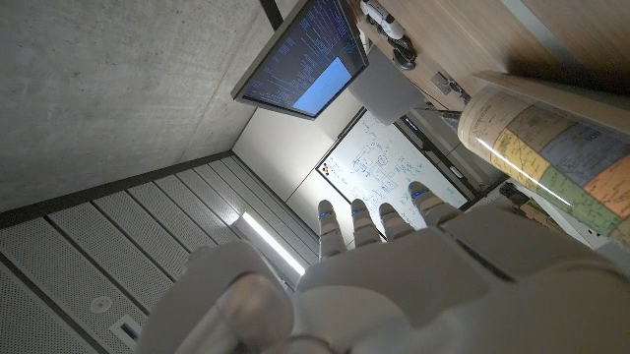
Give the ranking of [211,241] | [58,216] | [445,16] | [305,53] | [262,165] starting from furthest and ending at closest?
[262,165], [211,241], [58,216], [305,53], [445,16]

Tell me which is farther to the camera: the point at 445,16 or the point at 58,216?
the point at 58,216

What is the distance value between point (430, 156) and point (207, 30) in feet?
6.046

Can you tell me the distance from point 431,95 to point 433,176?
3.466 feet

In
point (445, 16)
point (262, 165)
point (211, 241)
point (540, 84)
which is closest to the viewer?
point (540, 84)

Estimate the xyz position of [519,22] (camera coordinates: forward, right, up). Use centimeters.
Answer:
(22.1, 20.5, 15.4)

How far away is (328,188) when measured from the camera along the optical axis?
2.467 m

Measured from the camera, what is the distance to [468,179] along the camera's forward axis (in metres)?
1.972

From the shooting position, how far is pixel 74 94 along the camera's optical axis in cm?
90.5

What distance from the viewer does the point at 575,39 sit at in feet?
0.626

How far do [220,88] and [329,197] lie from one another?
1.441 metres

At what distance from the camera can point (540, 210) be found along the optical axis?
1.428 m

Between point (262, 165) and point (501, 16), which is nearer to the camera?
point (501, 16)

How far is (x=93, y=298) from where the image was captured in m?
1.025

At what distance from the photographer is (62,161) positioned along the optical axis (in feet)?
3.508

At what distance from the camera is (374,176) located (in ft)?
6.728

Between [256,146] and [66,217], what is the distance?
1.651 metres

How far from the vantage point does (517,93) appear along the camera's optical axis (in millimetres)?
243

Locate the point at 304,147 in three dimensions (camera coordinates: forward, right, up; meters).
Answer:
(2.414, -0.126, 0.416)

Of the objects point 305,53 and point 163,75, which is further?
point 163,75

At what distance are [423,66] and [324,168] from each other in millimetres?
1458

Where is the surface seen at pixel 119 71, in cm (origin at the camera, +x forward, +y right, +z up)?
(99.0, -89.1, 48.7)

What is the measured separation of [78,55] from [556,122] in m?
1.350
